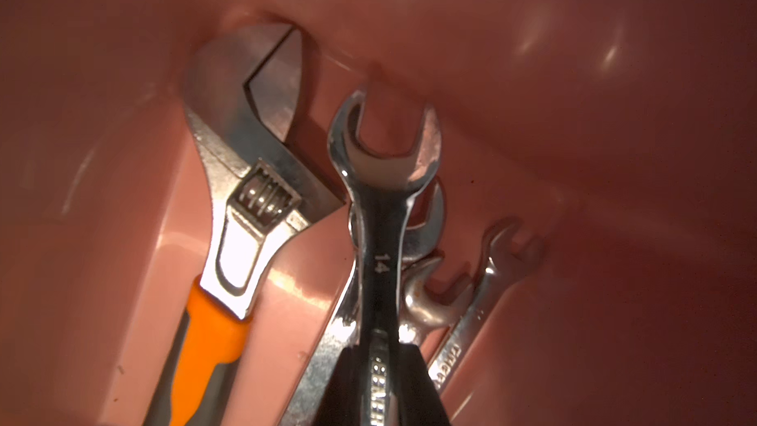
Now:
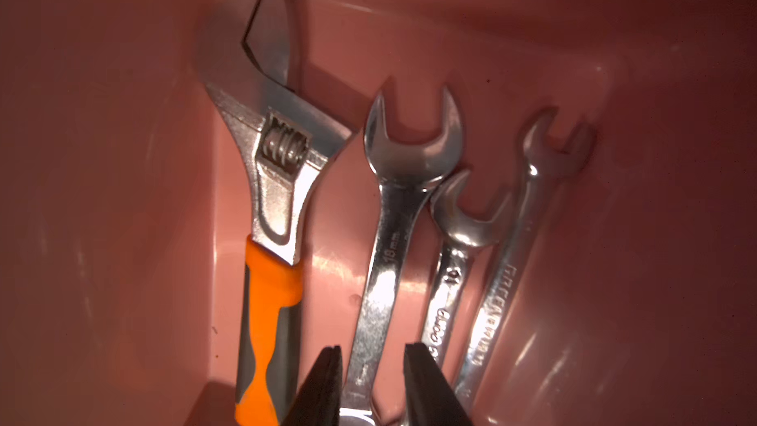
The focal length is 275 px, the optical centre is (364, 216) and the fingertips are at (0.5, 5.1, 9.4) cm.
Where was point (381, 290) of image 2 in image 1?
[333, 353]
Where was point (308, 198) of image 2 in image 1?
[277, 254]
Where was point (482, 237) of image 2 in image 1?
[438, 318]
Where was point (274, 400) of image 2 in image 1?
out of view
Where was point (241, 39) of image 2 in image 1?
[244, 79]
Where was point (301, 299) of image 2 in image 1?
[241, 354]
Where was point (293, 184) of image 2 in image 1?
[264, 237]
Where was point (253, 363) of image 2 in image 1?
[167, 420]
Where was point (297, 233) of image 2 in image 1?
[256, 287]
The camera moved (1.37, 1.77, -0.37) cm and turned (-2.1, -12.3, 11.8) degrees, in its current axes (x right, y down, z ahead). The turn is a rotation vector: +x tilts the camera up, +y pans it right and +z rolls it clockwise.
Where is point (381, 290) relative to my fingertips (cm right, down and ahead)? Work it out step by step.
Match in image 1: (333, 353)
Lens distortion: small
Without the rotation = (333, 353) rotated by (2.1, 12.3, -11.8) degrees = (419, 339)
Shift in y = 339 - 290 = 49 px
Pixels from centre = 339 - 216 = 123 px
Depth = (focal length × move down - pixels from centre × move ahead) / shift = (275 × 1.77 - 123 × (-0.37)) / 49 = (486.75 - (-45.51)) / 49 = 532.26 / 49 = 10.9 cm
Right of the camera ≈ 0.7 cm
Down from the camera ≈ 2.7 cm
From the fingertips = (right, down, depth) - fingertips = (0.7, 2.7, 10.9) - (0.5, 5.1, 9.4) = (0.2, -2.4, 1.5) cm
Would the fingertips close on that exact spot? no
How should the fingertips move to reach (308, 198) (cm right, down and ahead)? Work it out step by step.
Match in image 1: (277, 254)
Lens distortion: small
Without the rotation = (277, 254) rotated by (2.1, 12.3, -11.8) degrees = (347, 253)
Shift in y = 253 - 198 = 55 px
Pixels from centre = 253 - 216 = 37 px
Depth = (focal length × move down - pixels from centre × move ahead) / shift = (275 × 1.77 - 37 × (-0.37)) / 55 = (486.75 - (-13.69)) / 55 = 500.44 / 55 = 9.1 cm
Right of the camera = (x - centre x) × depth / focal length = (308 - 364) × 9.1 / 275 = -1.9 cm
Down from the camera = (y - centre y) × depth / focal length = (198 - 216) × 9.1 / 275 = -0.6 cm
From the fingertips = (right, down, depth) - fingertips = (-1.9, -0.6, 9.1) - (0.5, 5.1, 9.4) = (-2.4, -5.7, -0.3) cm
Would the fingertips close on that exact spot? no
